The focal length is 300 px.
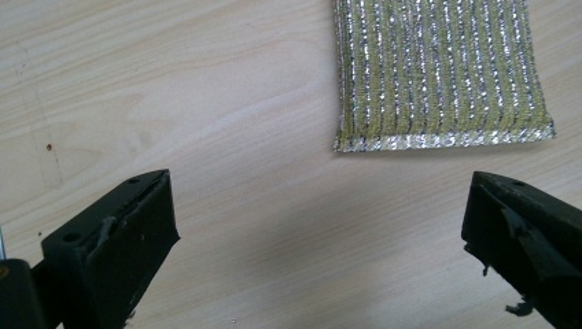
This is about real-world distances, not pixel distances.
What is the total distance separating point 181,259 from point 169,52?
111 mm

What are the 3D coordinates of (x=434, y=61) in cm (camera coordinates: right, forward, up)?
(7.2, 14.9, 5.2)

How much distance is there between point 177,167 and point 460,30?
0.528 ft

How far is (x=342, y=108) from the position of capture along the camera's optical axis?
150 mm

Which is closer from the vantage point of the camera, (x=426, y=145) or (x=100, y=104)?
(x=426, y=145)

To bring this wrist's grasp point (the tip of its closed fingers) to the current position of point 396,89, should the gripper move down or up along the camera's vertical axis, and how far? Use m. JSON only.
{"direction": "up", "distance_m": 0.045}

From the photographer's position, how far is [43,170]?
15.9 cm

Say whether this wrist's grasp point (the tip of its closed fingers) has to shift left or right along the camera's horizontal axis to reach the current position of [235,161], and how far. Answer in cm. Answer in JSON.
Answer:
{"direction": "left", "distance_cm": 3.8}

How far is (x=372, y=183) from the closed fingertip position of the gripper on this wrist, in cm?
4.3

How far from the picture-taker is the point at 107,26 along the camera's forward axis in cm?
16.9

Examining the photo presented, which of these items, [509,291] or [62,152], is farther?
[62,152]

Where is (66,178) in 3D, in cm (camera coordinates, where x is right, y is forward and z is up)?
(-11.9, 15.7, -0.8)

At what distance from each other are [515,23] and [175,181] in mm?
190

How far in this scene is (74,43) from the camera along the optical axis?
0.170 meters

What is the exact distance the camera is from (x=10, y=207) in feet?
0.512

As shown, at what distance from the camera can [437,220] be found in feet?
0.457

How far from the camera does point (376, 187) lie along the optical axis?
14.4 centimetres

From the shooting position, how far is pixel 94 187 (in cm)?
15.5

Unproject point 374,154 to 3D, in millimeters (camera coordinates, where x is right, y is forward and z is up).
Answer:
(41, 146, 5)

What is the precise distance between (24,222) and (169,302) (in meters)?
0.089

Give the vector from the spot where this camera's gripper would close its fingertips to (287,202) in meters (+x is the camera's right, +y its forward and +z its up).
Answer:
(-0.011, 0.033, -0.011)

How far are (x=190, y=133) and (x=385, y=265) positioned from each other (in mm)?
117

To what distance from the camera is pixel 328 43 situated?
157mm
